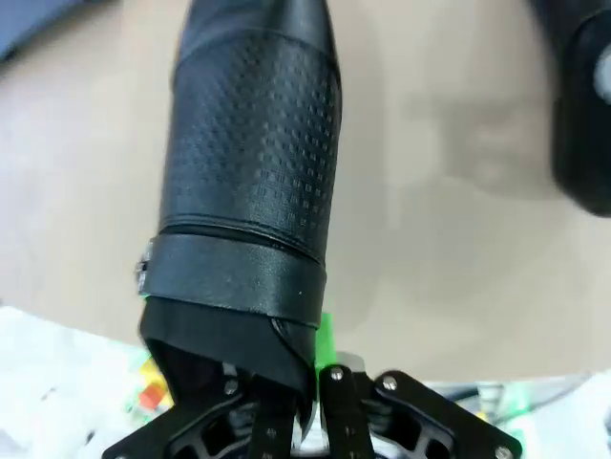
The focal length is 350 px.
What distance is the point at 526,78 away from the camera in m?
0.204

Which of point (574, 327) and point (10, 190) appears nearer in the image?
point (574, 327)

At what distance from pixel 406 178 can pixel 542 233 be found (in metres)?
0.123

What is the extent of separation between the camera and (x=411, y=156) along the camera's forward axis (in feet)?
0.803

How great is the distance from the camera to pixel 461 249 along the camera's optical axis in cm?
25.4

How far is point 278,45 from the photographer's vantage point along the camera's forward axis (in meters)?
0.106

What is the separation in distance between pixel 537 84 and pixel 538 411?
444mm

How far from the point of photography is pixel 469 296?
0.262m

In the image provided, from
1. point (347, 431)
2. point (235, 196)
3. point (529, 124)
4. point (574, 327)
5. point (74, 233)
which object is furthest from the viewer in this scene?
point (74, 233)

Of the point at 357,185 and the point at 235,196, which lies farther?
the point at 357,185

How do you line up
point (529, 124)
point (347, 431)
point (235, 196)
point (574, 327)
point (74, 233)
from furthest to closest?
point (74, 233) > point (574, 327) > point (529, 124) > point (235, 196) > point (347, 431)

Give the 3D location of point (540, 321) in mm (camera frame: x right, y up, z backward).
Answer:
(208, -75, -251)

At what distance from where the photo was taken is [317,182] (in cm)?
11.4

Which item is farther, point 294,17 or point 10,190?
point 10,190

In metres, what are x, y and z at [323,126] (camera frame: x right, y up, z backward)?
(0.006, 0.038, -0.116)

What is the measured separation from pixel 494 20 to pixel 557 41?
2.14 inches

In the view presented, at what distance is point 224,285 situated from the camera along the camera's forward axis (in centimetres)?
9.6

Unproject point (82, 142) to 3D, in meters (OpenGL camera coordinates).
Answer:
(-0.247, 0.103, -0.319)

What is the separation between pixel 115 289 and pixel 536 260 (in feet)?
1.414

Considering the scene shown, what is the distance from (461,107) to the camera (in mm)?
225

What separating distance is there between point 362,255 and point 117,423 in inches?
22.74

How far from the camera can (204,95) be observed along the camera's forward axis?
0.106m

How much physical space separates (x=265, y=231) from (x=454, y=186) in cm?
19.1
